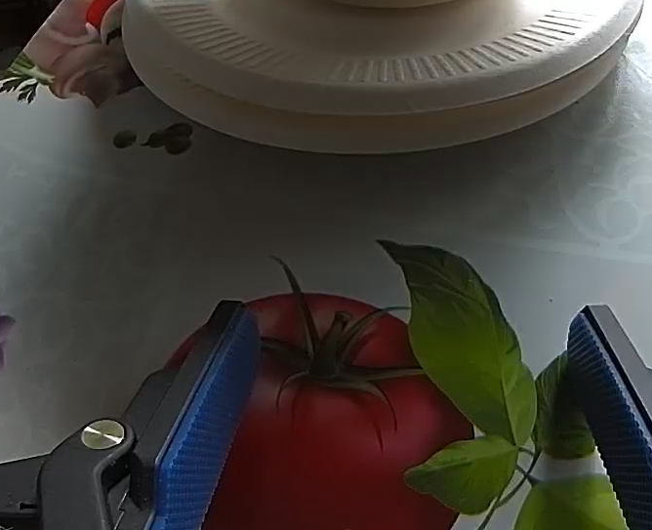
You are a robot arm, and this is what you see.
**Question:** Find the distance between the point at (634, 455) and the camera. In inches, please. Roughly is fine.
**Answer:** Approx. 3 inches

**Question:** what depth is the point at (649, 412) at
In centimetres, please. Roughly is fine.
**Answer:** Approx. 8 centimetres

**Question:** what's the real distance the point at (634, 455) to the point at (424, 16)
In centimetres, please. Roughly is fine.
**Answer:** Approx. 13 centimetres

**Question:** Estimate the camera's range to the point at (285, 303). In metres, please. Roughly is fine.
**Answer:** Approx. 0.14 metres

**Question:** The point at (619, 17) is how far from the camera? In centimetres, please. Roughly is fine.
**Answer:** Approx. 14 centimetres

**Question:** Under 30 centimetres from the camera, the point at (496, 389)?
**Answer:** Yes

